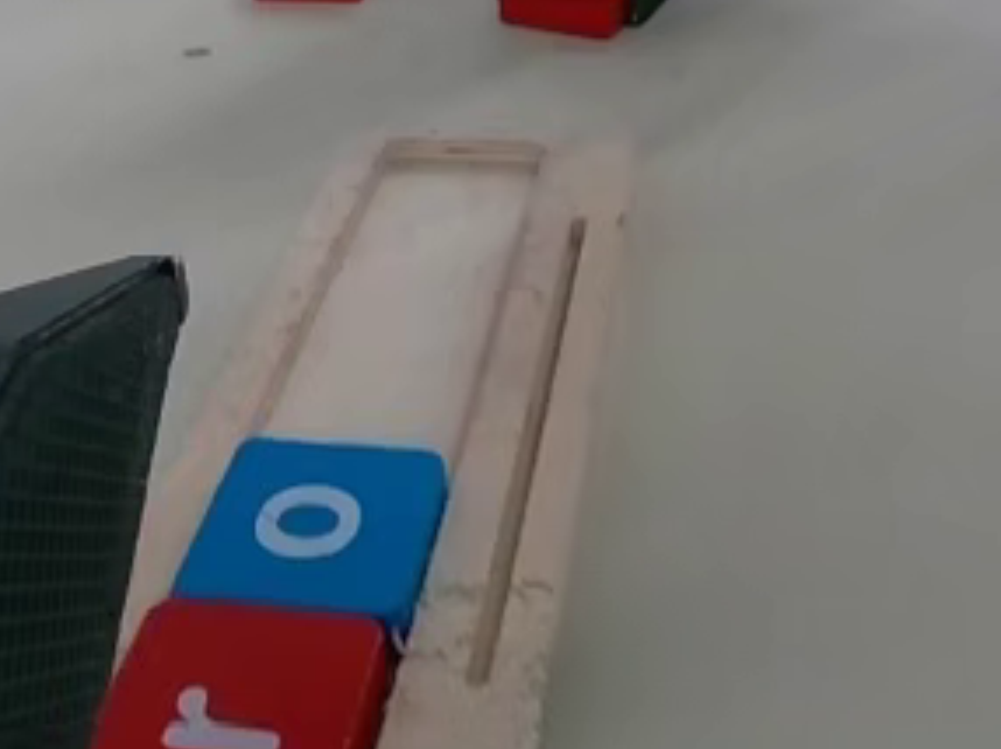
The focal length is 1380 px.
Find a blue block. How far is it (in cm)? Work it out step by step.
Pixel: (323, 526)
Edges: (211, 506), (431, 546)
Size in the image = sqrt((431 - 211)**2 + (546 - 506)**2) = 224 px
Actual size ~ 3.3 cm
Distance from the camera = focal length * actual size / size in the image = 1380 * 3.3 / 224 = 20.3 cm
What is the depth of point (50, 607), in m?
0.08
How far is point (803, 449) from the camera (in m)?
0.22
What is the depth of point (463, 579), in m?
0.19
